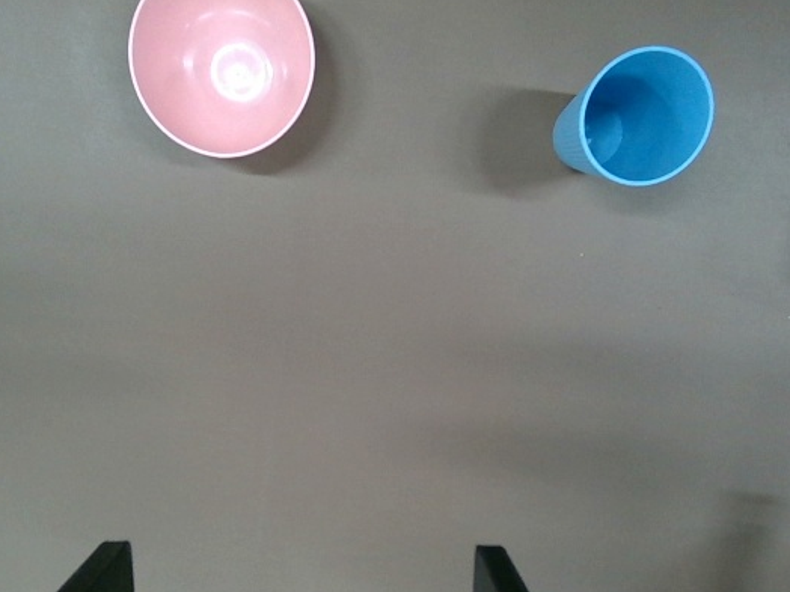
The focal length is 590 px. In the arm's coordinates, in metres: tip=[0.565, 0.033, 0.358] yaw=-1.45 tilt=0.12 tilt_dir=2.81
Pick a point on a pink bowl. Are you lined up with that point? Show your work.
Pink bowl: at (220, 65)
Spot straight below the gripper: (353, 321)
Error right in the image ~ -0.102 m
Error up in the image ~ 0.209 m
Image right, in the arm's axes = (cos(yaw), sin(yaw)) = (cos(-1.45), sin(-1.45)) = (0.121, -0.993)
Image up, in the arm's axes = (-sin(yaw), cos(yaw)) = (0.993, 0.121)
Move = error right * image right + error up * image up = -0.102 * (0.121, -0.993) + 0.209 * (0.993, 0.121) = (0.195, 0.127) m
Goal = tip + move = (0.565, 0.033) + (0.195, 0.127) = (0.760, 0.160) m
Distance to move = sqrt(0.195**2 + 0.127**2) = 0.233 m
Lined up (within 0.02 m)? 0.233 >= 0.02, so no
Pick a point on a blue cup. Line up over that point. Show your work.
Blue cup: at (636, 116)
Spot straight below the gripper: (353, 321)
Error right in the image ~ 0.216 m
Error up in the image ~ 0.162 m
Image right, in the arm's axes = (cos(yaw), sin(yaw)) = (cos(-1.45), sin(-1.45)) = (0.121, -0.993)
Image up, in the arm's axes = (-sin(yaw), cos(yaw)) = (0.993, 0.121)
Move = error right * image right + error up * image up = 0.216 * (0.121, -0.993) + 0.162 * (0.993, 0.121) = (0.187, -0.195) m
Goal = tip + move = (0.565, 0.033) + (0.187, -0.195) = (0.752, -0.162) m
Distance to move = sqrt(0.187**2 + (-0.195)**2) = 0.270 m
Lined up before the move (within 0.02 m)? 0.270 >= 0.02, so no
